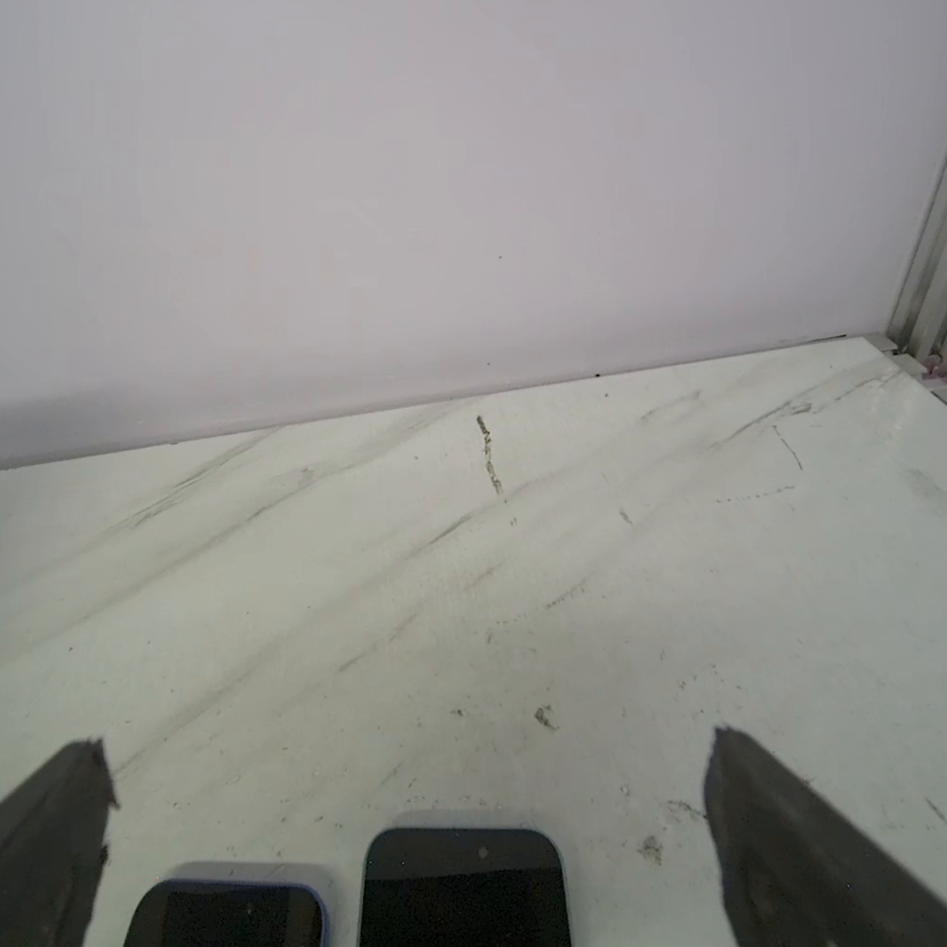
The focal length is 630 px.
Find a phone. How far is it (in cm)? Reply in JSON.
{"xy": [466, 901], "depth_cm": 21.2}
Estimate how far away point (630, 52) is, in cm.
36.1
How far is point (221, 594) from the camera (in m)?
0.340
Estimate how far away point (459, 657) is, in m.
0.292
